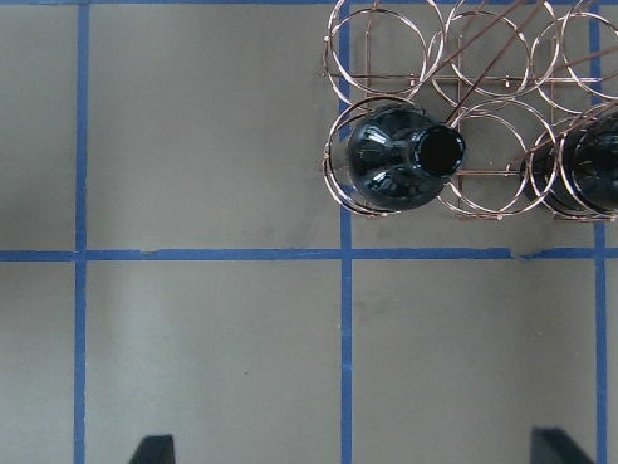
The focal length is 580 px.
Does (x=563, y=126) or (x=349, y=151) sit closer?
(x=349, y=151)

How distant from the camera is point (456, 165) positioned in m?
0.291

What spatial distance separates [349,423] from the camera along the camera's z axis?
0.541m

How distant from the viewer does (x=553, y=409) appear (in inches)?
21.46

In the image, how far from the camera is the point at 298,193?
1.779 ft

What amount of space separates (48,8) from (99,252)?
0.231 metres

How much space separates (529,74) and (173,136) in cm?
33.4

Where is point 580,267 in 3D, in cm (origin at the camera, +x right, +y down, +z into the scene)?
(25.4, 3.3, 54.8)

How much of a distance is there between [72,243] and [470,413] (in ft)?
1.313

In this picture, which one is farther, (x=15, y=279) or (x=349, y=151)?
(x=15, y=279)

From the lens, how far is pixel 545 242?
54.7 centimetres

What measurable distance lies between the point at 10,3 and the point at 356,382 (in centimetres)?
47.6

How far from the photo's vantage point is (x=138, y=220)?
1.768 ft

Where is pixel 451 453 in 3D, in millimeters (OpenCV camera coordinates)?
(132, 205, 543)

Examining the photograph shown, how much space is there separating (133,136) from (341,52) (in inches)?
8.19

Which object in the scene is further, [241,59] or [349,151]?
[241,59]

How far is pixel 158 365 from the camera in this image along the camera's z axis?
0.538m

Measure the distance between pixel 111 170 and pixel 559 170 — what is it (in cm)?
38.5

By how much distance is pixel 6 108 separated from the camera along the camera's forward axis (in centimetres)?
53.7

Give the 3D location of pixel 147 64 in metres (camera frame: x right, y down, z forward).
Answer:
(-0.150, -0.155, 0.540)

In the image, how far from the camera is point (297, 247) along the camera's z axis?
54.2 cm
